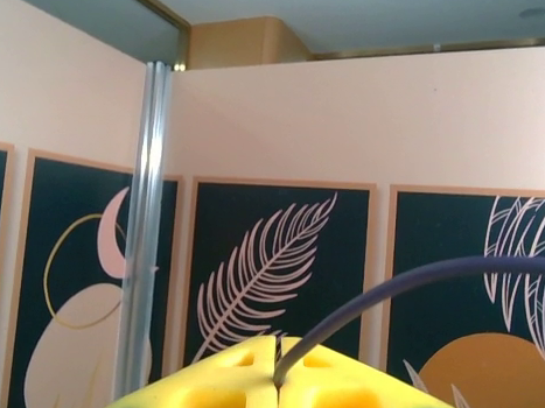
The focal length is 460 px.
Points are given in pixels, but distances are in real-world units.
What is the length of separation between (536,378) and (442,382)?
11.8 centimetres

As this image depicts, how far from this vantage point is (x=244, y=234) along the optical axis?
785 mm

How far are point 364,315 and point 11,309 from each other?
1.649 feet

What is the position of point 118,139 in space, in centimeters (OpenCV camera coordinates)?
(-26.8, -11.3, 79.9)

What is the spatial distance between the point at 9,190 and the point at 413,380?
60.9 centimetres

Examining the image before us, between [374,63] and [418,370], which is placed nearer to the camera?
[418,370]

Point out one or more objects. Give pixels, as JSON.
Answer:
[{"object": "dark cable", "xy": [426, 274]}]

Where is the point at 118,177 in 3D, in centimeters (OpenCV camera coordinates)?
(-27.0, -4.6, 80.6)

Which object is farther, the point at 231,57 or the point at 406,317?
the point at 231,57

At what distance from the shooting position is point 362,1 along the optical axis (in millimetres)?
2774

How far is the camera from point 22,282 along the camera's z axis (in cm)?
64.6

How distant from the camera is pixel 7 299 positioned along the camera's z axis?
2.059 ft

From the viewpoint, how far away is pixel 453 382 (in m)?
0.646

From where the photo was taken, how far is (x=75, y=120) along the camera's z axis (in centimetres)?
71.0

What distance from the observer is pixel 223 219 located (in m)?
0.803

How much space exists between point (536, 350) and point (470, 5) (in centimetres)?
264.5

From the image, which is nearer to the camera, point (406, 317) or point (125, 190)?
point (406, 317)

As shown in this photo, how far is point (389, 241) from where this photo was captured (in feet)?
2.263
